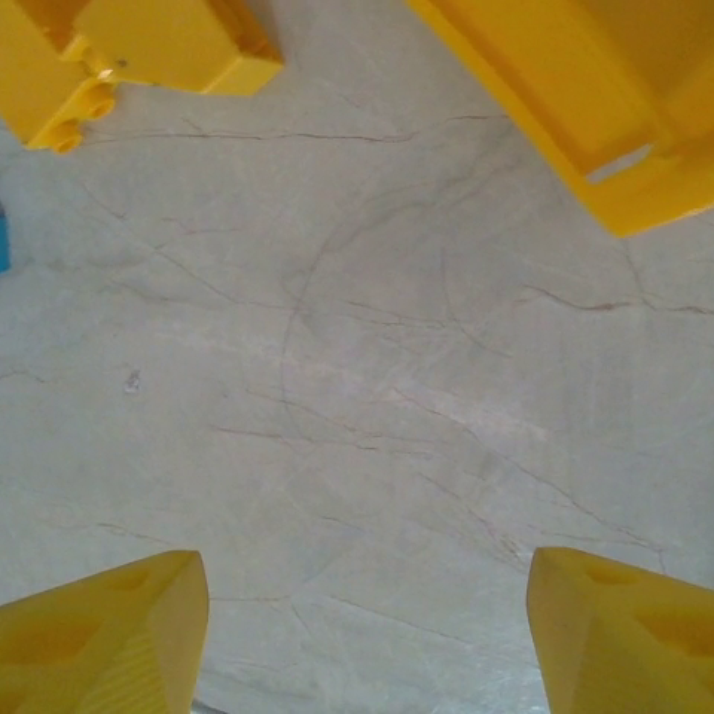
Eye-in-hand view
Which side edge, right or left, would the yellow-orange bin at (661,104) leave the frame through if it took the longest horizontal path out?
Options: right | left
left

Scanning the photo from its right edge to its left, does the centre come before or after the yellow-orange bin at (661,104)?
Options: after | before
after

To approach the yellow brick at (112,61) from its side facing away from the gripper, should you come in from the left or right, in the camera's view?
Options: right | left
left

